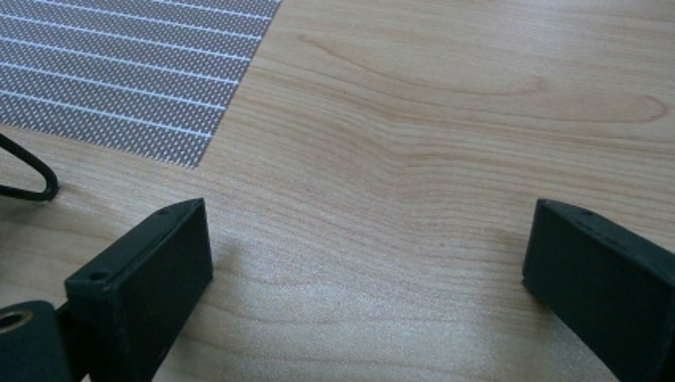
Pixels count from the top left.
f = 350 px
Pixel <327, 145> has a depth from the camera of 4.6 in.
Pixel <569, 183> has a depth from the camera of 4.4 in.
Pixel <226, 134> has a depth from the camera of 4.7 in.
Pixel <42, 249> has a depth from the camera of 4.0 in.
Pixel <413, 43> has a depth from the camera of 5.5 in.
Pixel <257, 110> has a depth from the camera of 4.9 in.
